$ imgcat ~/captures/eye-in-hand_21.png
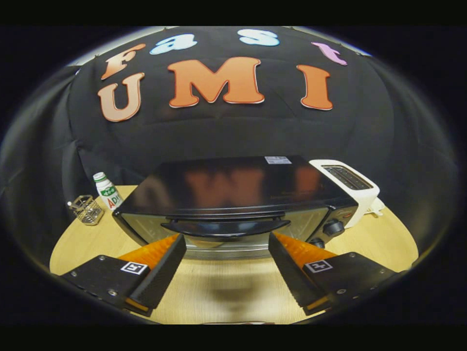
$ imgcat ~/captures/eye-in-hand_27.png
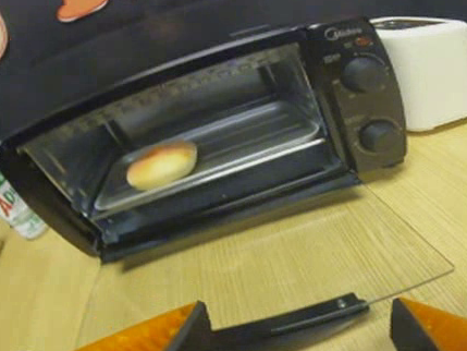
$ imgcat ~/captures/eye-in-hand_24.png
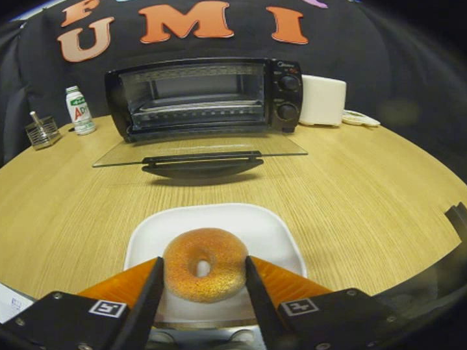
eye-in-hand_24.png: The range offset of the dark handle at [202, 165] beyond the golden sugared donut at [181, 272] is one hundred twenty-two millimetres.
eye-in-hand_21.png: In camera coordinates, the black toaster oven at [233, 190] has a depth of two hundred thirty-nine millimetres.
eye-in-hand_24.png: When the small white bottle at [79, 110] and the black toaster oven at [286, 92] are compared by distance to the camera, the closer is the black toaster oven.
